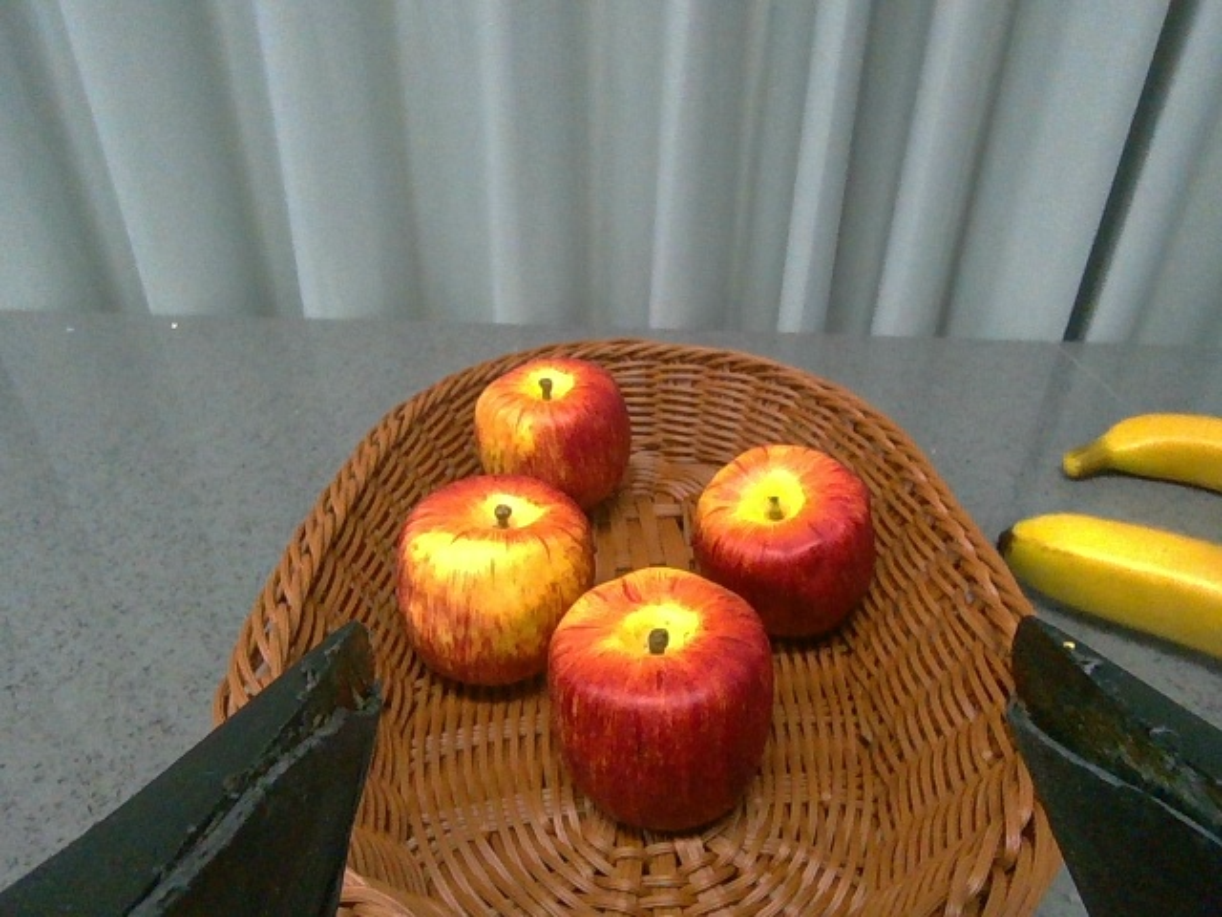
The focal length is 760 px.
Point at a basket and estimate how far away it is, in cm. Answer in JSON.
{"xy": [888, 807], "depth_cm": 22.9}
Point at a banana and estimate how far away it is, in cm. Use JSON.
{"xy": [1152, 581], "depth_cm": 31.1}
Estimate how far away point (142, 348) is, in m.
0.60
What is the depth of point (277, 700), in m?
0.08
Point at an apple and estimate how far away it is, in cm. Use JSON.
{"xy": [659, 660], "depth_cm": 20.5}
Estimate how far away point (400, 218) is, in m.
0.64
